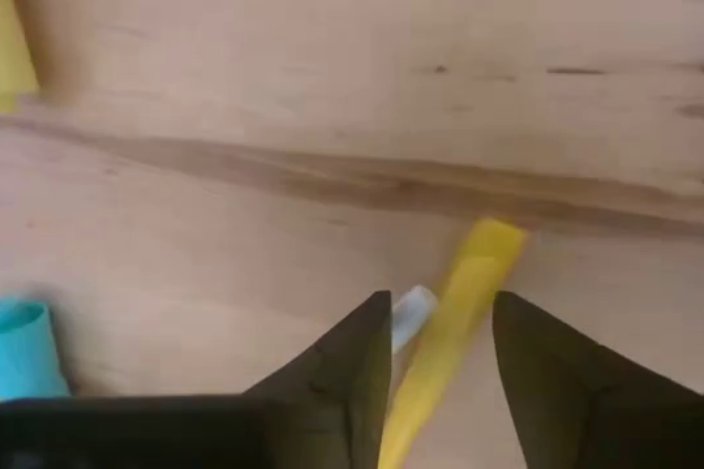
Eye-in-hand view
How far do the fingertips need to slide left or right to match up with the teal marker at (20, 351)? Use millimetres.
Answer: 123mm to the left, roughly.
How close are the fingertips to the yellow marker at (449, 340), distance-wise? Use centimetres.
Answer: About 1.2cm from the yellow marker at (449, 340).
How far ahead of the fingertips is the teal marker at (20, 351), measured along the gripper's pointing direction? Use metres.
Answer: About 0.006m.
